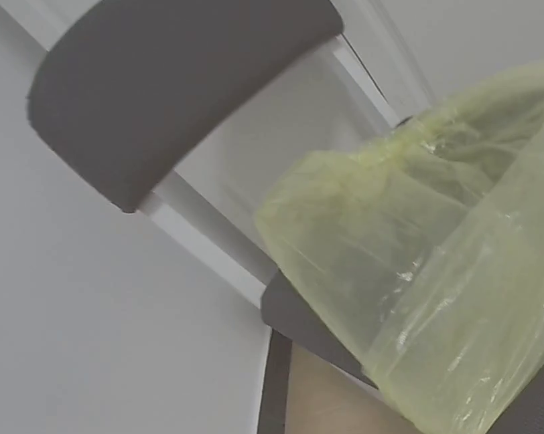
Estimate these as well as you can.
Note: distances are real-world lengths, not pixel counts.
pixel (250, 162) distance from pixel (221, 118): 10.7 inches.
closer to camera (pixel (243, 108) vs pixel (221, 118)): Pixel (221, 118).
less depth (pixel (324, 338) vs pixel (250, 162)): Pixel (324, 338).
pixel (96, 235) z-depth: 31.0 inches.
pixel (319, 86) distance from pixel (243, 108): 5.4 inches.
measured depth of pixel (427, 153): 13.5 inches.
